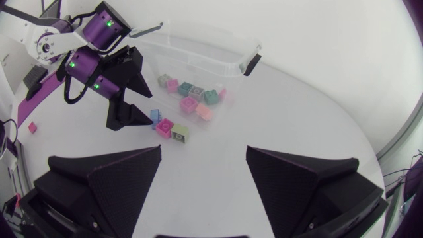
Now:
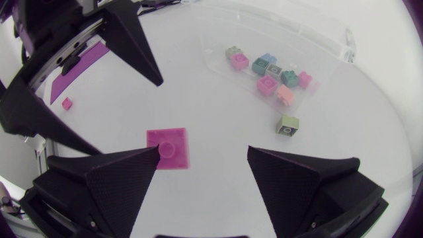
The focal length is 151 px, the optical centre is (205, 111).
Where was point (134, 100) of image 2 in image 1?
[88, 124]
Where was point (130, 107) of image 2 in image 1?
[85, 130]
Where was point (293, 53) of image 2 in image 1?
[197, 77]
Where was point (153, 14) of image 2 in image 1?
hidden
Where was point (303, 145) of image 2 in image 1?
[226, 151]
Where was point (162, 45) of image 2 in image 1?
hidden
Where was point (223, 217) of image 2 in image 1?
[159, 214]
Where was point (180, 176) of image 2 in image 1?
hidden
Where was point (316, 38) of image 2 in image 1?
[207, 62]
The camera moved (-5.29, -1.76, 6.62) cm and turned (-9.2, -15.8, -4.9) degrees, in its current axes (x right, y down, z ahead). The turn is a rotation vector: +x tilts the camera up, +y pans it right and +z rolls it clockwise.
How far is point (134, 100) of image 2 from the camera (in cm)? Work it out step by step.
Same point in image 1: (88, 124)
Lens distortion: too large to triangulate
Depth by eye ≈ 31.1 cm
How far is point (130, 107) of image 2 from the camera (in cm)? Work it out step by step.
Same point in image 1: (85, 130)
Lens distortion: too large to triangulate
Depth by eye ≈ 29.9 cm
